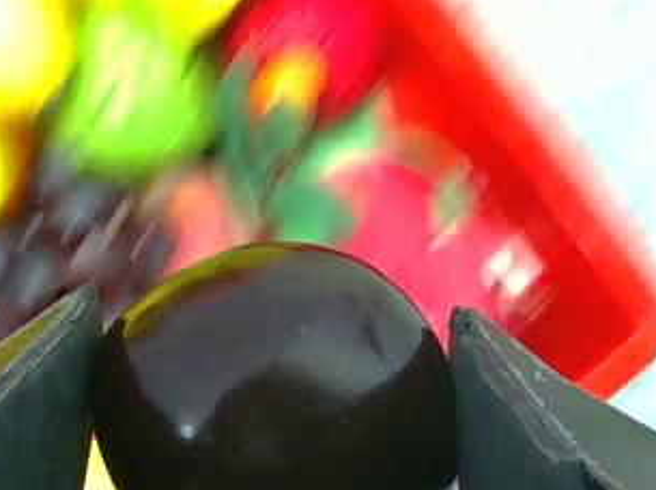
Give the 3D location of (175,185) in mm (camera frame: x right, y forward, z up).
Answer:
(-57, 313, 22)

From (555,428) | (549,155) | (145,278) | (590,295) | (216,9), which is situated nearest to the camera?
(555,428)

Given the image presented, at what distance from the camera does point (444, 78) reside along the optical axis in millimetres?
333

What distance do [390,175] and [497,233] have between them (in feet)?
0.182

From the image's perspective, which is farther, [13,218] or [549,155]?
[549,155]

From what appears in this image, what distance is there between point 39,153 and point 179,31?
0.065 metres

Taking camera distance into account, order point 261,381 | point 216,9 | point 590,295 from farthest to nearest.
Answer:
point 590,295
point 216,9
point 261,381

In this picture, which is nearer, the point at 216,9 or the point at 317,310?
the point at 317,310

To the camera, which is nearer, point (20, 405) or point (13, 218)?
point (20, 405)

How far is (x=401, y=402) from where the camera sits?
13.0cm

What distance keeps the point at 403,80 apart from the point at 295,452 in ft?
0.836

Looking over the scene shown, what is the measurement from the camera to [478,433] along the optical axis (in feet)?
0.399

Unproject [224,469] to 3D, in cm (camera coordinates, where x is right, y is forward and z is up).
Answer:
(-1.5, 12.2, -3.2)

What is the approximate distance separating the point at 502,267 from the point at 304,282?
203 millimetres

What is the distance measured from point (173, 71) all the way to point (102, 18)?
0.100 ft

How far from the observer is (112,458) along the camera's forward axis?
133 mm

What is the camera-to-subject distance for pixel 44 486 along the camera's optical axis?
11.0cm

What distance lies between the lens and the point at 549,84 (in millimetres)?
395

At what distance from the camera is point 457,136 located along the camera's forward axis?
1.157 feet

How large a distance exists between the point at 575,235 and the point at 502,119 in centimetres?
5.3

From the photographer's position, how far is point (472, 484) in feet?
0.418

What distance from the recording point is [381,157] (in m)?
0.313

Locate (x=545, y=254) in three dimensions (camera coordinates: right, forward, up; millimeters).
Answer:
(91, 353, -4)
